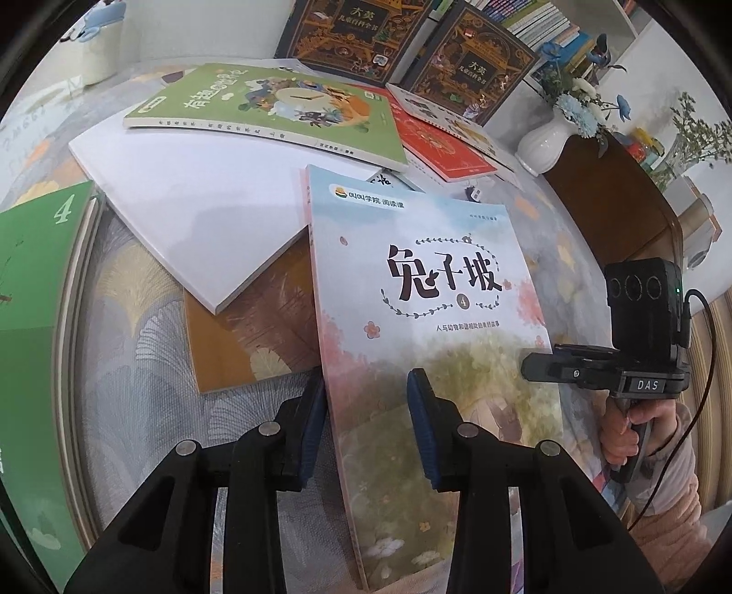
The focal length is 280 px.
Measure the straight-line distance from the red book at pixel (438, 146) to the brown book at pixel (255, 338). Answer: ~29.0cm
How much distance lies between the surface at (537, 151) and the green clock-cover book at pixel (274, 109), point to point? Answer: ~54.8cm
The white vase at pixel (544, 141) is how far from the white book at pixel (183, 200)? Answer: ~64.1cm
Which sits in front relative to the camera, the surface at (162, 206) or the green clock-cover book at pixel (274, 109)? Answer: the surface at (162, 206)
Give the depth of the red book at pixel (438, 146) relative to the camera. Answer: ~28.0cm
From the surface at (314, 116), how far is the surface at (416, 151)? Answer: ~10.7cm
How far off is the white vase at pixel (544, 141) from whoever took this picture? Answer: ~42.9cm
